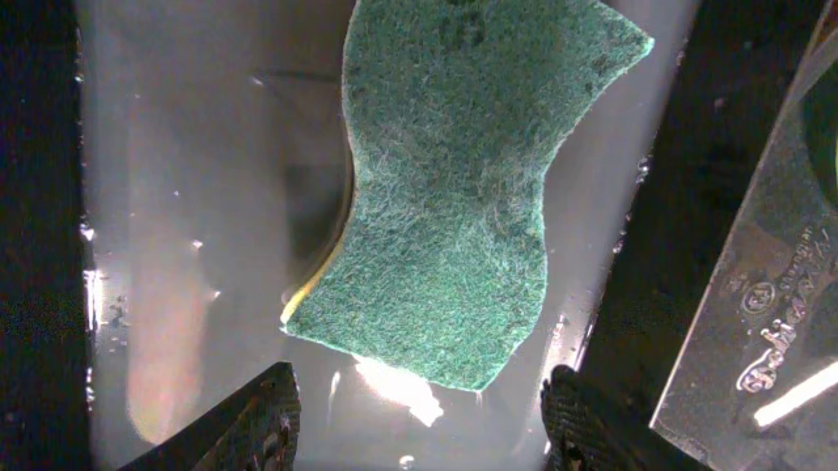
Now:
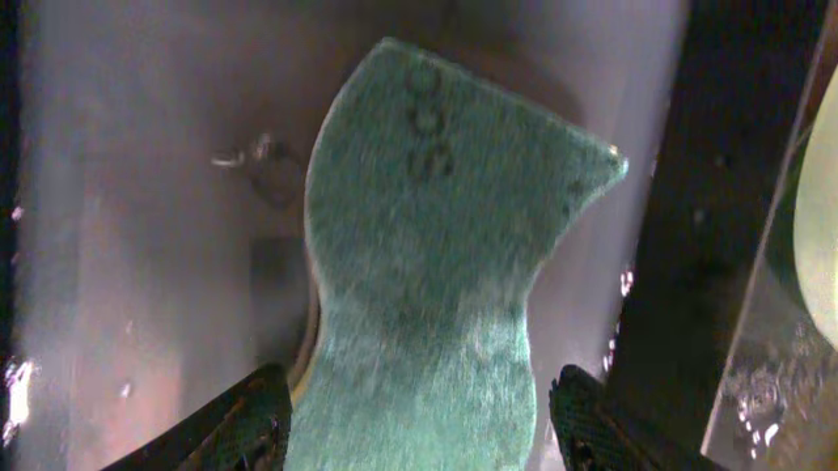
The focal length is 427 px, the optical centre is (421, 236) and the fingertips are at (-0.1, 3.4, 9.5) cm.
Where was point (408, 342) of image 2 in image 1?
[434, 204]
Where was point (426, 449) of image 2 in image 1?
[447, 302]
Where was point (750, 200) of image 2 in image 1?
[773, 80]
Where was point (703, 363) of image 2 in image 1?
[706, 242]
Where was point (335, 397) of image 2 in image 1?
[368, 253]
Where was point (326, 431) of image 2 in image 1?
[359, 282]
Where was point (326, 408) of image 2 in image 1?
[359, 263]
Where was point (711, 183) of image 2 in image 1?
[736, 68]
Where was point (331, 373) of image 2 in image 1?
[365, 232]
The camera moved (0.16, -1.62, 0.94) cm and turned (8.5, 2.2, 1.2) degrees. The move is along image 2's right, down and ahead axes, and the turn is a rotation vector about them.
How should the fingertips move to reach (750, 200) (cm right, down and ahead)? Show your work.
Match in image 1: (773, 80)
Lens distortion: small
Without the rotation = (773, 80) rotated by (-8.5, -2.2, -1.2) degrees = (730, 145)
Shift in y = 145 - 200 = -55 px
Pixels from centre = 145 - 236 = -91 px
Depth = (focal length * move down - pixels from centre * move ahead) / shift = (427 * (-1.62) - (-91) * 0.94) / (-55) = (-691.74 - (-85.54)) / (-55) = -606.2 / (-55) = 11.0 cm
Right of the camera = (x - centre x) * depth / focal length = (750 - 421) * 11.0 / 427 = 8.5 cm
Down from the camera = (y - centre y) * depth / focal length = (200 - 236) * 11.0 / 427 = -0.9 cm
From the fingertips = (right, down, depth) - fingertips = (8.5, -0.9, 11.0) - (-0.1, 3.4, 9.5) = (8.6, -4.3, 1.5) cm
Between the fingers? no
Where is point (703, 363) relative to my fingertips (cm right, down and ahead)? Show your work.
Match in image 1: (706, 242)
Lens distortion: small
Without the rotation = (706, 242) rotated by (-8.5, -2.2, -1.2) degrees = (687, 299)
Shift in y = 299 - 363 = -64 px
Pixels from centre = 299 - 236 = 63 px
Depth = (focal length * move down - pixels from centre * move ahead) / shift = (427 * (-1.62) - 63 * 0.94) / (-64) = (-691.74 - 59.22) / (-64) = -750.96 / (-64) = 11.7 cm
Right of the camera = (x - centre x) * depth / focal length = (703 - 421) * 11.7 / 427 = 7.7 cm
Down from the camera = (y - centre y) * depth / focal length = (363 - 236) * 11.7 / 427 = 3.5 cm
From the fingertips = (right, down, depth) - fingertips = (7.7, 3.5, 11.7) - (-0.1, 3.4, 9.5) = (7.8, 0.1, 2.2) cm
Between the fingers? no
